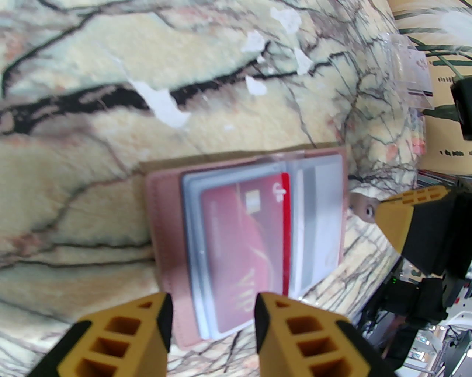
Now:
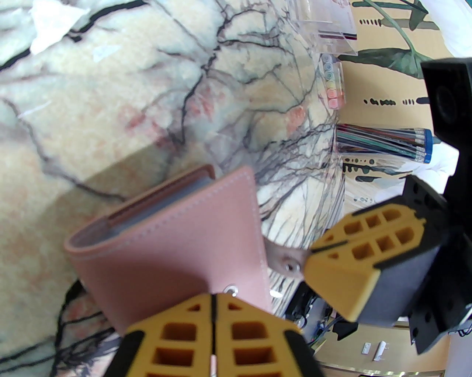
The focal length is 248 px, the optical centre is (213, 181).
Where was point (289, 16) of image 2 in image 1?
[389, 76]
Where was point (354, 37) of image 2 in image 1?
[431, 95]
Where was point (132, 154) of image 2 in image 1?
[328, 136]
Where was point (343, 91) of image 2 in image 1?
[424, 141]
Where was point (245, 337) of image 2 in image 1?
on the gripper
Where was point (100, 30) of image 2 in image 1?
[318, 74]
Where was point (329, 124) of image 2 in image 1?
[412, 166]
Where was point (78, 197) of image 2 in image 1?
[310, 146]
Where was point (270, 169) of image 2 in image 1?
[376, 177]
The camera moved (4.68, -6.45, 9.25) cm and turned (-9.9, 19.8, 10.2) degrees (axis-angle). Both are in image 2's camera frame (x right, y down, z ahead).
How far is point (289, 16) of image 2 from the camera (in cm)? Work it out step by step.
Same point in image 1: (389, 76)
Lens distortion: too large to triangulate
Depth by eye ≈ 21.2 cm
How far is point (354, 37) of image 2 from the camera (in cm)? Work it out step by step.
Same point in image 1: (431, 95)
Lens distortion: too large to triangulate
Depth by eye ≈ 22.7 cm
